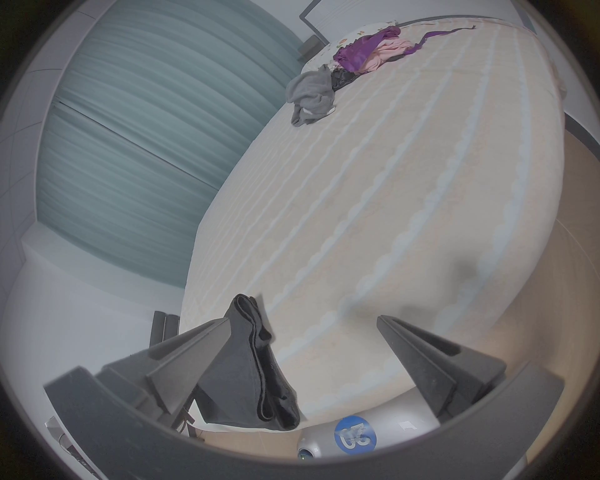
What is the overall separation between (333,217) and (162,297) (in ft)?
8.385

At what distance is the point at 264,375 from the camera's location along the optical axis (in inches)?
7.09

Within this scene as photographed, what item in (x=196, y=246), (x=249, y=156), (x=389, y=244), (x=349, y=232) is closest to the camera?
(x=389, y=244)

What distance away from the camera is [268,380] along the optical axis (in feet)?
0.578

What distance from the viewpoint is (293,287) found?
22.8 cm

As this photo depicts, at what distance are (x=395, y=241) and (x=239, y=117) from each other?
1.670 metres

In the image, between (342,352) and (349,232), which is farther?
(349,232)

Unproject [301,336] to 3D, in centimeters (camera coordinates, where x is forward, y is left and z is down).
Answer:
(18.6, -0.2, 12.0)

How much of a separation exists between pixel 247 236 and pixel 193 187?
1.463m

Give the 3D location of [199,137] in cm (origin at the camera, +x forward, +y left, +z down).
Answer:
(117.4, 91.3, -93.6)

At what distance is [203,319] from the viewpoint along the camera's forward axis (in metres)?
0.435

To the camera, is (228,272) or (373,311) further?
(228,272)

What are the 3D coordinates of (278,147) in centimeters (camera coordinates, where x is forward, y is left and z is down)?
(54.7, 7.8, -34.3)

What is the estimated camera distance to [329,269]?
0.198m

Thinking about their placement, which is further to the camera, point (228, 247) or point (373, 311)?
point (228, 247)

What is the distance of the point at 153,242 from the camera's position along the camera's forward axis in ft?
4.950

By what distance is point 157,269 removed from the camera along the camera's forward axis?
171.0cm

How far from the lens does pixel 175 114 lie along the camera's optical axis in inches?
37.79

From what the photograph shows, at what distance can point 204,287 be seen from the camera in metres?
0.533

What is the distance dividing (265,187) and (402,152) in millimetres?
373

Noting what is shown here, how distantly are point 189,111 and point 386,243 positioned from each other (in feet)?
5.764

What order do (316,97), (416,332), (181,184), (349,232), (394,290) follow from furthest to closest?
(181,184) > (316,97) > (349,232) > (394,290) > (416,332)

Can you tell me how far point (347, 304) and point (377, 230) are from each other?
0.088 meters
